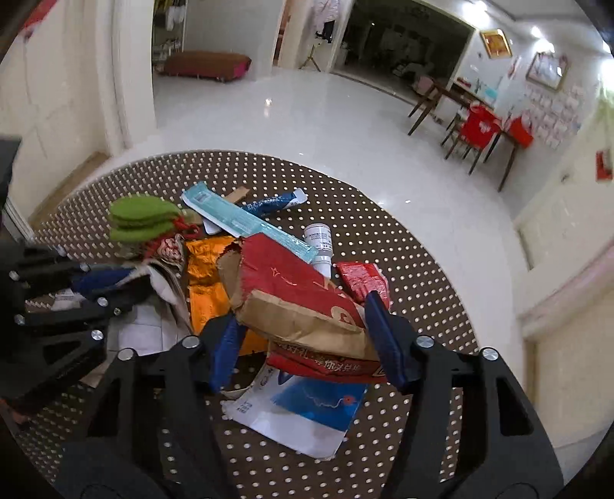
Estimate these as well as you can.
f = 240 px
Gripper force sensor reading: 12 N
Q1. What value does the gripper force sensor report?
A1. The gripper force sensor reports 12 N.

Q2. Of the surface at 279,266 and the small white bottle @ 321,242, which one is farther from the camera? Use a full sentence.
A2. In this photo, of the small white bottle @ 321,242 and the surface at 279,266, the more distant one is the small white bottle @ 321,242.

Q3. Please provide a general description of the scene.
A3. A black gripper reaches over a dark, dotted round surface on which assorted colourful packets and other small items are piled. Behind it lies a bright room with a shiny pale floor, a table and red chairs, and pictures on the wall.

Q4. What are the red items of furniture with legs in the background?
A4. Chairs

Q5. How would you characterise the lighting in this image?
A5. Bright indoor lighting

Q6. 7 in: is the point @ 269,204 farther than that from the camera? Write 1 for yes and 0 for no.
A6. 1

Q7. Checking: how far is the red packet @ 363,278 from my camera right now? (in inches) Roughly is fine. Use a full sentence.
A7. The distance between the lens and the red packet @ 363,278 is 8 in.

